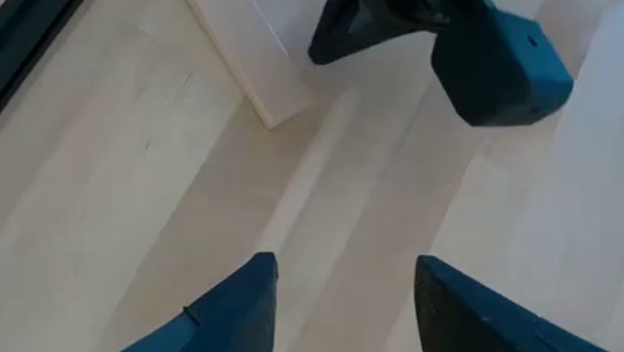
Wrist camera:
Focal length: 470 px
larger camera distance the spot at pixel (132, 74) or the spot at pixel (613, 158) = The spot at pixel (613, 158)
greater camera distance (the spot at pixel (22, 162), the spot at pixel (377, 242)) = The spot at pixel (377, 242)
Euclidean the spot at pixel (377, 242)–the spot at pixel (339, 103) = 0.088 metres
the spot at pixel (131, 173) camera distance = 0.249 metres
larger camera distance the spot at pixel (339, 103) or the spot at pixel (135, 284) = The spot at pixel (339, 103)
